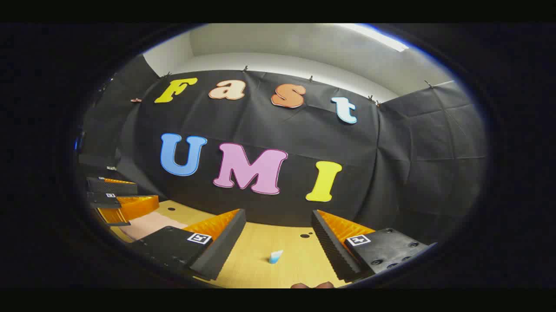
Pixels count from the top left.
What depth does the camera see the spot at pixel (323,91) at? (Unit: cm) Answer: 69.7 centimeters
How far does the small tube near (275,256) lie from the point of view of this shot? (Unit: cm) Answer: 38.5 centimeters
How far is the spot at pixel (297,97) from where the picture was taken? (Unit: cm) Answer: 69.4 centimeters
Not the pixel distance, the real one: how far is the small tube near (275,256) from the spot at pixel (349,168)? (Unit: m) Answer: 0.692 meters
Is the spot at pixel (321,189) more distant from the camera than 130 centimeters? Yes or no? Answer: No
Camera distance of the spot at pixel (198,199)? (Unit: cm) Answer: 69.1 centimeters
